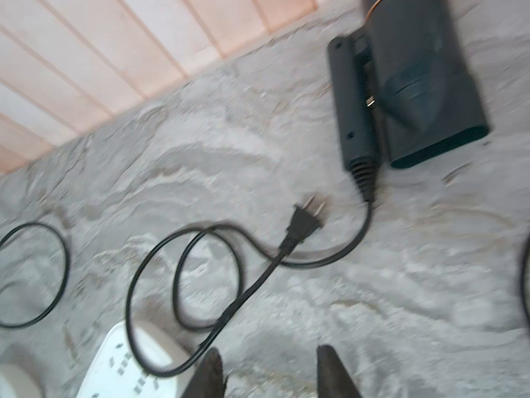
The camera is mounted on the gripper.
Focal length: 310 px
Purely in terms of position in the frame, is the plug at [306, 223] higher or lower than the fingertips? higher
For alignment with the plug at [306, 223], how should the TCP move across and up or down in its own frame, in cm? right 2.7, down 5.4
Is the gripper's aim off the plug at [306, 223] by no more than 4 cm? no
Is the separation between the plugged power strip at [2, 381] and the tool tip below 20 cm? no
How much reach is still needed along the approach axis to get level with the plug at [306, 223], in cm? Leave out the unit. 15.9
